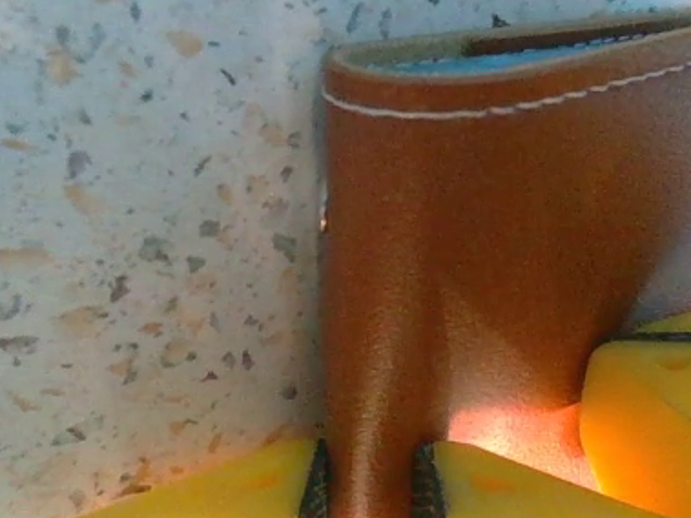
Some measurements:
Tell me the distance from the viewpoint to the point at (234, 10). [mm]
64 millimeters
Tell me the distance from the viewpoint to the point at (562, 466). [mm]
107 millimeters
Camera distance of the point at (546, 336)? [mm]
87 millimeters
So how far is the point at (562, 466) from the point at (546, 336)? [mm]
30 millimeters
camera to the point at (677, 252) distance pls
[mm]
94 millimeters
